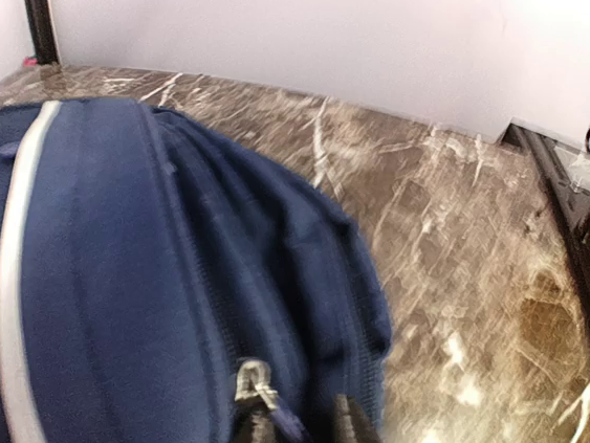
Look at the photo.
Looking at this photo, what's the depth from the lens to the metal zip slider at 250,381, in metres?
0.096 metres
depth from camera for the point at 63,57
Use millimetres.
483 millimetres
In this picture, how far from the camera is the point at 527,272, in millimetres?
224 millimetres
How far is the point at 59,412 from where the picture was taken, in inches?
2.7 inches
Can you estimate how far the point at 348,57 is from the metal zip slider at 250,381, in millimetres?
397 millimetres
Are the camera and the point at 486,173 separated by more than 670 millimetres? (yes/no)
no
